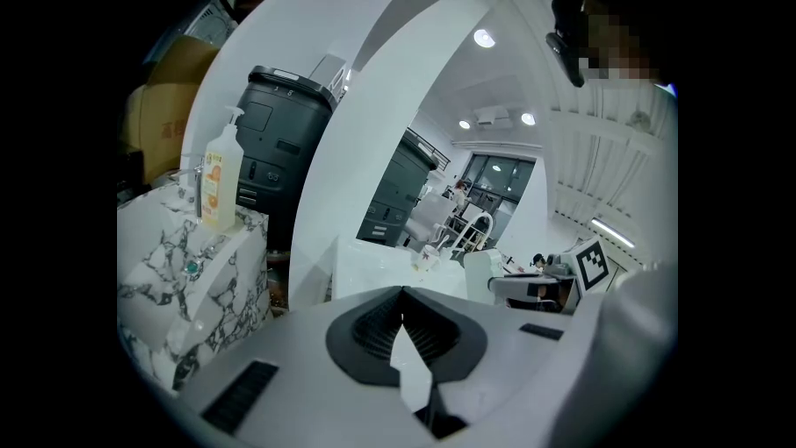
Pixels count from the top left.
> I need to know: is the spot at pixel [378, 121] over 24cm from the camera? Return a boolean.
true
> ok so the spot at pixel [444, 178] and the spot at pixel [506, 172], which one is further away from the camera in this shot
the spot at pixel [444, 178]
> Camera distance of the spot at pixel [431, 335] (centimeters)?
6.9cm
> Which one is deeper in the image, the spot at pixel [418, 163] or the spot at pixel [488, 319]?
the spot at pixel [418, 163]
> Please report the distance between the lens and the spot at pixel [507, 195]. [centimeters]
437.8cm
